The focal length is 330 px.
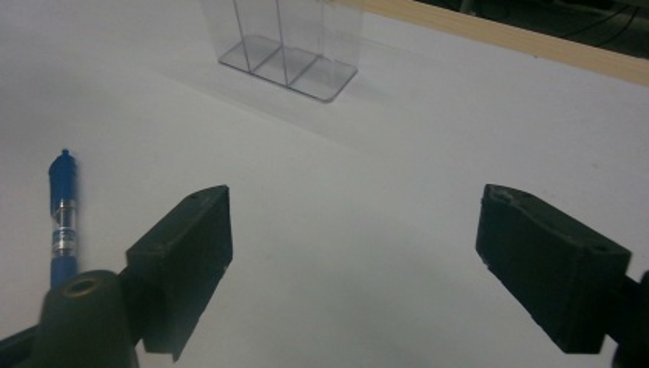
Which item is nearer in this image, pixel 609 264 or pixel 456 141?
pixel 609 264

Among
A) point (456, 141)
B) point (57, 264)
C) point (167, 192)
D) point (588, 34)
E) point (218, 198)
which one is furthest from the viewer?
point (588, 34)

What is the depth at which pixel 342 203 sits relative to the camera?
0.735 feet

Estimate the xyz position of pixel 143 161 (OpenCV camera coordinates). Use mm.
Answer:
(-134, -16, 246)

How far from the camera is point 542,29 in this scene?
152.1cm

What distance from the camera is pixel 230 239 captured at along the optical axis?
95 mm

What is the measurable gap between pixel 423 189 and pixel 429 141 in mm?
47

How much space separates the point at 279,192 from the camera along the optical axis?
22.9 centimetres

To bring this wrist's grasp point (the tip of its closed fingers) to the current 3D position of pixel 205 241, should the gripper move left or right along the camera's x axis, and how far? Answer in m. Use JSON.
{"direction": "left", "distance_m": 0.037}

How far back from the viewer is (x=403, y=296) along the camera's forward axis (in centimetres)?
18.6

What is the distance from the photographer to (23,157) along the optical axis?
9.83 inches

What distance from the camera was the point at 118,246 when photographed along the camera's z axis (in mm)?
205

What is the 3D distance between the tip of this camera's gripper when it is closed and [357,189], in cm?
11.9

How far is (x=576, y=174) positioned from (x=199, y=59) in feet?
1.10

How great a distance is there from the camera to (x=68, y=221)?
0.21 metres

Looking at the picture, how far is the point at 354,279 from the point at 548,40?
1.225 feet

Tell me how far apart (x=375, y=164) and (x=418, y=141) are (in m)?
0.04

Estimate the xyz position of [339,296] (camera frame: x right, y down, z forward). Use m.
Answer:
(0.009, 0.064, 0.187)

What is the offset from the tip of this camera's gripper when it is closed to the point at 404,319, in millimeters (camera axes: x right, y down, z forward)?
(35, 67, 67)

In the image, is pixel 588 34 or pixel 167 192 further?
pixel 588 34

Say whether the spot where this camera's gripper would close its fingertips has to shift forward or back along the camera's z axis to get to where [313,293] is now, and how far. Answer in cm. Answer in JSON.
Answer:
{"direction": "forward", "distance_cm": 7.5}

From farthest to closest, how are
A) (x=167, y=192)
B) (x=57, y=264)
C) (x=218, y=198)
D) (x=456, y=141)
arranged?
(x=456, y=141), (x=167, y=192), (x=57, y=264), (x=218, y=198)

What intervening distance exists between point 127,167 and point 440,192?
0.23m

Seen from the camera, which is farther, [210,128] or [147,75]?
[147,75]

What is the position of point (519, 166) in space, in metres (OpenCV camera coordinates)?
(0.143, -0.012, 0.241)

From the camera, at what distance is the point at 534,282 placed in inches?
3.04

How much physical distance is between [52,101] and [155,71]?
8.8cm
